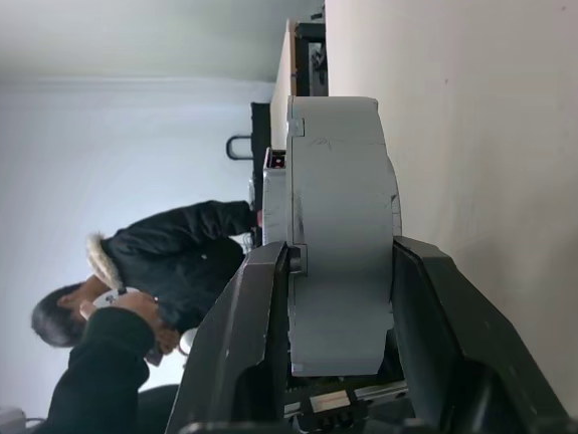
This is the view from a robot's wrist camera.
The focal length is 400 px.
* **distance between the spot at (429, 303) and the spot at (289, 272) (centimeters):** 3
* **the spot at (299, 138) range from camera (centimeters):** 11
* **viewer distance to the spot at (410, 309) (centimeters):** 8
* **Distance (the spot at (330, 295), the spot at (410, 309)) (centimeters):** 2
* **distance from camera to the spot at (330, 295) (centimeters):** 10
